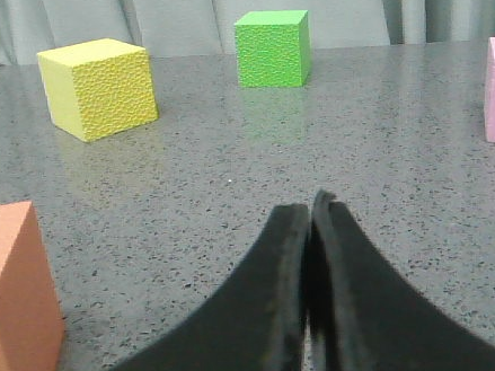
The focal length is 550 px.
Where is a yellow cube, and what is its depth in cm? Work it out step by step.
Location: (98, 80)
Edge pixels: (47, 100), (151, 78)
Span in pixels = √((151 - 47)² + (100 - 78)²) = 106 px
Actual span ≈ 8.4 cm
Depth = focal length × actual span / span in pixels = 550 × 8.4 / 106 = 43.6 cm
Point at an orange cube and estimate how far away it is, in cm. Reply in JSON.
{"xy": [6, 328], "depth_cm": 16.6}
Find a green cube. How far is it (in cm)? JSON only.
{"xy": [271, 37], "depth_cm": 49.9}
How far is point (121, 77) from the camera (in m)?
0.42
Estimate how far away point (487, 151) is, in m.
0.37
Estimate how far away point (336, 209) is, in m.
0.12
